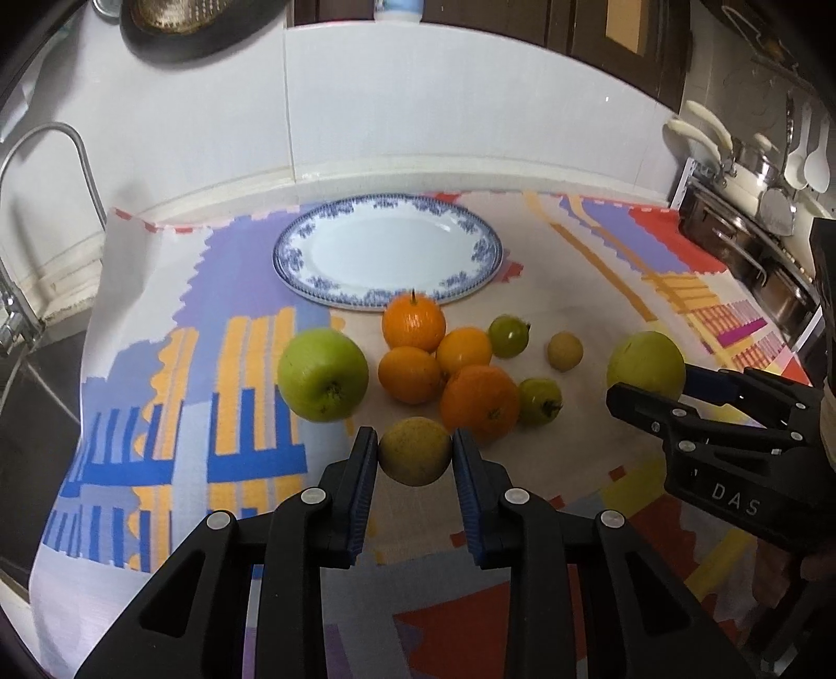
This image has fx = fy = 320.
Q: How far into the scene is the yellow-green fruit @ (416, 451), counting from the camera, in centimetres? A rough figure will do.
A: Maybe 11 cm.
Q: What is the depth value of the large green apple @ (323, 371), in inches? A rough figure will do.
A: It's roughly 6 in from the lens.
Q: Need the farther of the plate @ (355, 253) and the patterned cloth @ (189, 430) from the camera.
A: The plate is further away.
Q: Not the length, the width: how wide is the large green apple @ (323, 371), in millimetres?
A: It measures about 47 mm.
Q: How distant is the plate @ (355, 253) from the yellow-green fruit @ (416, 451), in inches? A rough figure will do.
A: I get 9 in.
